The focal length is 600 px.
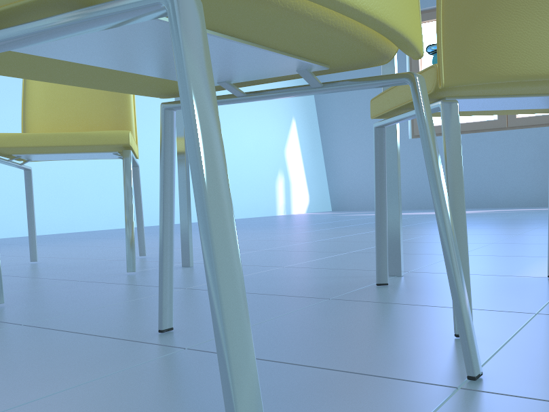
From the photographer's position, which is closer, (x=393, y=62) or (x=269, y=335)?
(x=269, y=335)

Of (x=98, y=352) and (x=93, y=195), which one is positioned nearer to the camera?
(x=98, y=352)

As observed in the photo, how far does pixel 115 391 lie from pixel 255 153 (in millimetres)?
4984

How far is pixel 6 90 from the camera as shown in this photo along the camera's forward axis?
12.0 ft

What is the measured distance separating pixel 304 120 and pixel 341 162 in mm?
603

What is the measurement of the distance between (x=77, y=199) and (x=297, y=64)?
3649 mm

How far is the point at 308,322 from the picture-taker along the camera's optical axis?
91 centimetres

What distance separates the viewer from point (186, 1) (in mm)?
345

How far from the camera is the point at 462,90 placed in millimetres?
852

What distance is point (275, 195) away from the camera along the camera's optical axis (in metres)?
5.76

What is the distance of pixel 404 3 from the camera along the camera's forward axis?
56 cm

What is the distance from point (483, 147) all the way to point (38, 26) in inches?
223

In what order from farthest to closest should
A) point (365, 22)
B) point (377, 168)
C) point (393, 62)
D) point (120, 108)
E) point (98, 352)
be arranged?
point (120, 108) → point (393, 62) → point (377, 168) → point (98, 352) → point (365, 22)

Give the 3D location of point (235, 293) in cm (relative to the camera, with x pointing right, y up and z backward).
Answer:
(-2, -5, -33)

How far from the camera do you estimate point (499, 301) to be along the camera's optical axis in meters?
1.01

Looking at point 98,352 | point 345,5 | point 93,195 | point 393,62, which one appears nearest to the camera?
point 345,5

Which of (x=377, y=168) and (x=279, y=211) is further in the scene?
(x=279, y=211)

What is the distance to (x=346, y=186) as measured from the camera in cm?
647

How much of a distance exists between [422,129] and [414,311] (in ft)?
1.39

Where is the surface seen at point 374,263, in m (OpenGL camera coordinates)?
(0.27, -0.15, -1.63)

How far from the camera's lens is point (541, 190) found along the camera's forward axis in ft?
17.7

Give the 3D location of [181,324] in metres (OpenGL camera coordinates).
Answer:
(-0.14, -0.18, -0.92)

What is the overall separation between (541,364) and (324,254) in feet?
4.14
